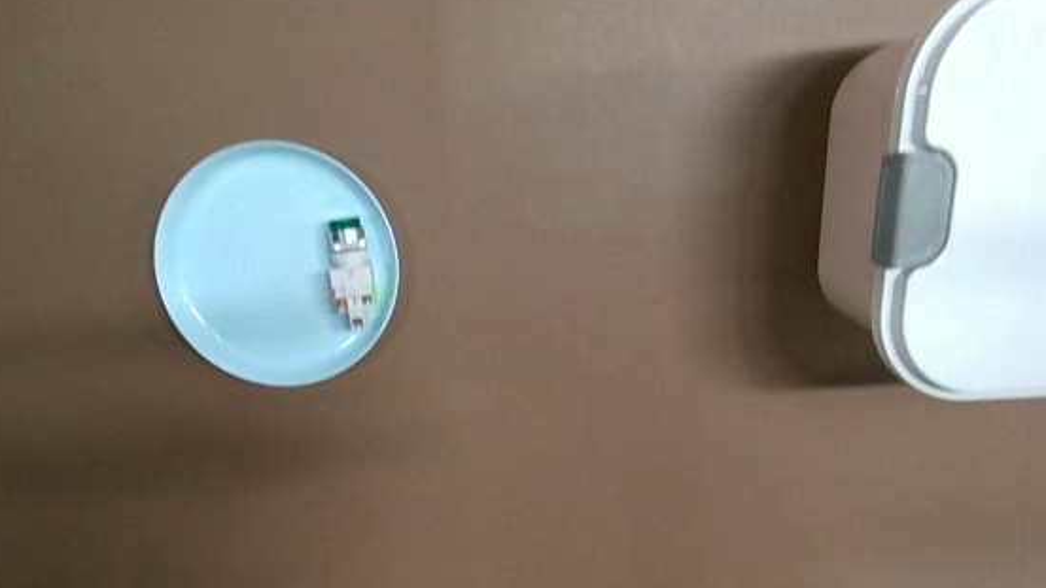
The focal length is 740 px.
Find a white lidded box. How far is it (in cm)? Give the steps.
Pixel: (971, 210)
Endpoints: (932, 27), (932, 394)
Apparent size = 394 − 27 = 367 px
Physical size ≈ 20.8 cm
Depth = focal length × physical size ÷ apparent size = 740 × 20.8 ÷ 367 = 41.9 cm
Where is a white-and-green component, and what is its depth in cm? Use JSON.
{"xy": [348, 275], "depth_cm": 53.5}
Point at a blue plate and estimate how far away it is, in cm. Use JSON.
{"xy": [243, 267], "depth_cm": 56.5}
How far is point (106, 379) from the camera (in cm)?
59.6
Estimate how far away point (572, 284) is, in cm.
57.4
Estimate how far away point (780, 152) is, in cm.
54.3
